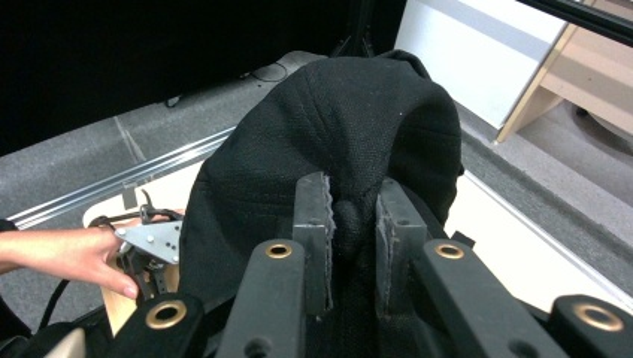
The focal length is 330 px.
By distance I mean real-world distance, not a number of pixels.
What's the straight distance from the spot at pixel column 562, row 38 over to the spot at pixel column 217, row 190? 149.4 centimeters
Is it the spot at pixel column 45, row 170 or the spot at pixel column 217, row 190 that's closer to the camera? the spot at pixel column 217, row 190
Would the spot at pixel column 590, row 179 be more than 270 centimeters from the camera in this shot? no
